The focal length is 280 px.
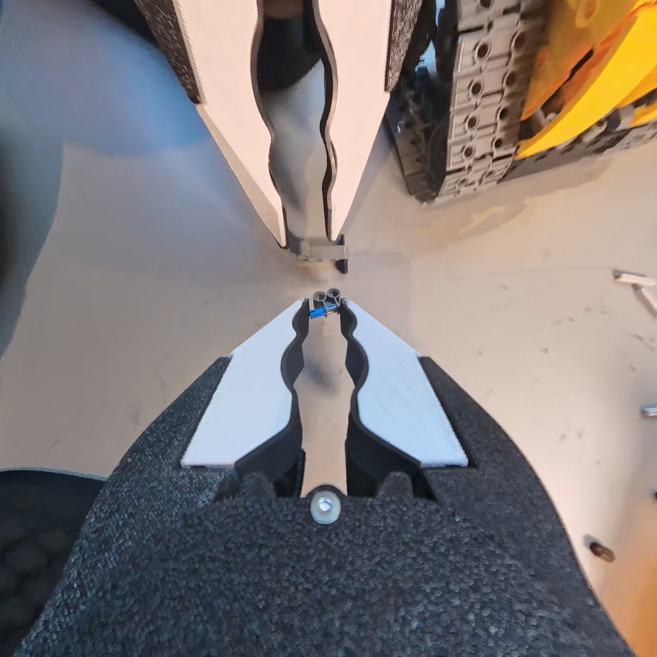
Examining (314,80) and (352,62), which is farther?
(314,80)

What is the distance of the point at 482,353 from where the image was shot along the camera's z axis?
0.17 metres

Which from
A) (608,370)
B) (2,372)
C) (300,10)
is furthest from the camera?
(608,370)

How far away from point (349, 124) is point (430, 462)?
0.395 feet

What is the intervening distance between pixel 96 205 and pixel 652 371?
361mm

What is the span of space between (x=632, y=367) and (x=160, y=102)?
34.1 cm

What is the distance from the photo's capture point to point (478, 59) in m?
0.11

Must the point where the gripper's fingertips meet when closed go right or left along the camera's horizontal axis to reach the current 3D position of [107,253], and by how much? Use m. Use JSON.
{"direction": "left", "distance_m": 0.129}

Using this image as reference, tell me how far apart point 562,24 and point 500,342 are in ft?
0.47

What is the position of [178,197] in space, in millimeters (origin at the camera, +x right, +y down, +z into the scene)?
(-91, -79, 167)

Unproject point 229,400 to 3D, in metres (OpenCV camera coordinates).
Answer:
(-0.028, 0.020, 0.078)

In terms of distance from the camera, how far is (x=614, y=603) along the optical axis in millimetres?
165

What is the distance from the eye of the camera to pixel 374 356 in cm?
9.5

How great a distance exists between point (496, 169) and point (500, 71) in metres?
0.04

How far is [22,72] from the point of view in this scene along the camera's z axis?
0.17 meters

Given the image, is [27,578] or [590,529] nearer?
[27,578]

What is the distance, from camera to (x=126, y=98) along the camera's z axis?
0.554ft

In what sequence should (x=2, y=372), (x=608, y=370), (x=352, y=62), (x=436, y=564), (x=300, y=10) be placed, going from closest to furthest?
(x=436, y=564)
(x=352, y=62)
(x=300, y=10)
(x=2, y=372)
(x=608, y=370)

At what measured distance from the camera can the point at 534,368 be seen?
0.17 m

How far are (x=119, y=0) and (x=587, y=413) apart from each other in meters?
0.38

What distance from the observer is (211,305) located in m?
0.16

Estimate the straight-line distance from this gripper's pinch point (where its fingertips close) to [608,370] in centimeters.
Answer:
18.4

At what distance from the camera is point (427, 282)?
17.3cm

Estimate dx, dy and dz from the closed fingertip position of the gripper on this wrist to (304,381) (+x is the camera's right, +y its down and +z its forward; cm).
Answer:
(-1.4, 4.6, 1.1)

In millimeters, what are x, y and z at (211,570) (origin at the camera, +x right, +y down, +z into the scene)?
(-19, 38, 44)

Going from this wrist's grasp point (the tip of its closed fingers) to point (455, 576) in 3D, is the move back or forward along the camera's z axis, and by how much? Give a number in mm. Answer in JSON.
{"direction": "back", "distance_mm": 109}

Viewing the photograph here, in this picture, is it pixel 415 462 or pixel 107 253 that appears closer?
pixel 415 462
